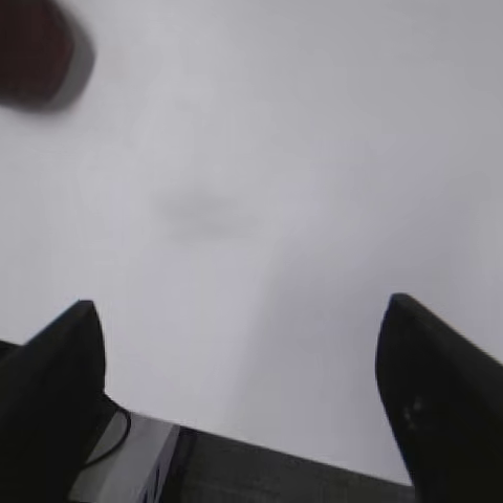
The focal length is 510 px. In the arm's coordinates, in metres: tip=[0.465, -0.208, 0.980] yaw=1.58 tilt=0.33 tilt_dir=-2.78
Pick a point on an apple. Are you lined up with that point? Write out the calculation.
Apple: at (1, 47)
Where the gripper would land: (275, 236)
Error right in the picture ~ -0.131 m
Error up in the picture ~ 0.099 m
Picture right, in the arm's axes = (cos(yaw), sin(yaw)) = (cos(1.58), sin(1.58)) = (-0.009, 1.000)
Picture up, in the arm's axes = (-sin(yaw), cos(yaw)) = (-1.000, -0.009)
Move = error right * picture right + error up * picture up = -0.131 * (-0.009, 1.000) + 0.099 * (-1.000, -0.009) = (-0.098, -0.132) m
Target = tip + move = (0.465, -0.208) + (-0.098, -0.132) = (0.367, -0.340) m
Length of the move = sqrt((-0.098)**2 + (-0.132)**2) = 0.164 m
Lined up (within 0.02 m)? 0.164 >= 0.02, so no
